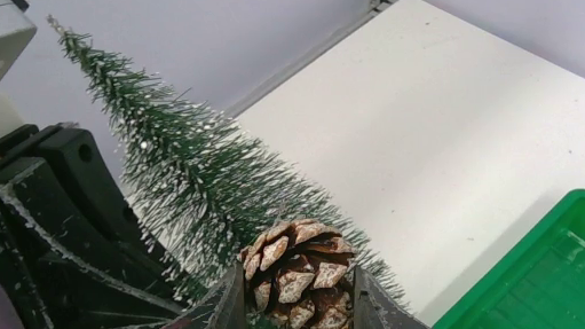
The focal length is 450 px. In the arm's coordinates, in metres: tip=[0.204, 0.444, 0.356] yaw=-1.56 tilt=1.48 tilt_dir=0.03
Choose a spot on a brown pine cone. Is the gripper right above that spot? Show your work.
Brown pine cone: at (298, 260)
Spot straight below the gripper: (303, 279)
Gap right in the picture ≈ 0.000 m
Gap up in the picture ≈ -0.003 m
Picture right, in the arm's axes = (cos(yaw), sin(yaw)) = (cos(-1.56), sin(-1.56)) = (0.011, -1.000)
Picture up, in the arm's axes = (-sin(yaw), cos(yaw)) = (1.000, 0.011)
Move = gap right * picture right + gap up * picture up = 0.000 * (0.011, -1.000) + (-0.003) * (1.000, 0.011) = (-0.003, 0.000) m
New position = tip + move = (0.204, 0.444) + (-0.003, 0.000) = (0.201, 0.444) m
Distance to move = sqrt((-0.003)^2 + 0.000^2) = 0.003 m
Lined up (within 0.02 m)? 0.003 < 0.02, so yes
